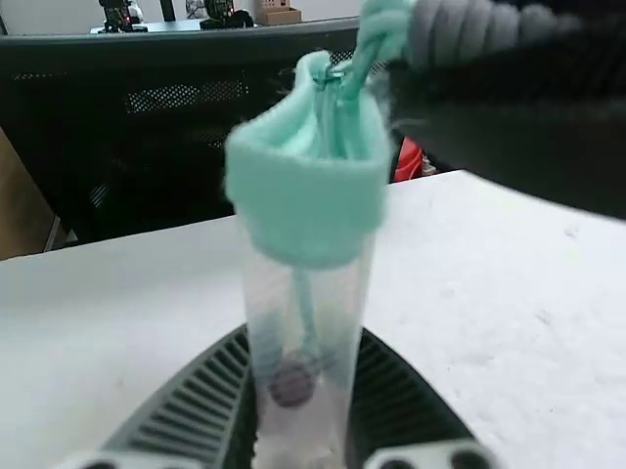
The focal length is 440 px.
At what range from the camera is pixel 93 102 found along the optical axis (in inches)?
16.38

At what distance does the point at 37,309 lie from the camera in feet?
1.214

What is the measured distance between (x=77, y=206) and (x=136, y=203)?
0.071m

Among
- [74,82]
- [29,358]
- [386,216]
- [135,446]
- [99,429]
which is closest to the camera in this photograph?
[135,446]

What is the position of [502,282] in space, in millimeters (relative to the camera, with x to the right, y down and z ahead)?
(156, 40, 368)

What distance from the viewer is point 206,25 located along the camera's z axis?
104.6 centimetres

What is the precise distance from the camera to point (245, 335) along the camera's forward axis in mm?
120

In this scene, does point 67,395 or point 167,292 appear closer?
point 67,395

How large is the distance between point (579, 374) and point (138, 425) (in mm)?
293

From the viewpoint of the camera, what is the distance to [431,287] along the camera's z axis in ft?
1.207

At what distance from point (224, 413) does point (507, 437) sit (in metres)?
0.221

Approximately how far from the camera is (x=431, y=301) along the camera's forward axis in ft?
1.159

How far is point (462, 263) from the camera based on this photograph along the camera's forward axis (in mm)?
394

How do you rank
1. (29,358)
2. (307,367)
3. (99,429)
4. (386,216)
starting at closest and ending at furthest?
(307,367) < (99,429) < (29,358) < (386,216)

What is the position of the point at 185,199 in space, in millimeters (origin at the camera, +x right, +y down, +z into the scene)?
(-161, -43, 550)

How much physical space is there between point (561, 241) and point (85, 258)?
0.451 m

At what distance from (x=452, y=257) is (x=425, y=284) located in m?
0.049

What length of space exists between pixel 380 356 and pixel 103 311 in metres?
0.316

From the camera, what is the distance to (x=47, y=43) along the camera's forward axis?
35.8 cm

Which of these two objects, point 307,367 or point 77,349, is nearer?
point 307,367

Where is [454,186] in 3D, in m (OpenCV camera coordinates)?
(0.163, -0.056, 0.515)

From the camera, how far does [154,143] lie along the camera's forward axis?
47.8 cm
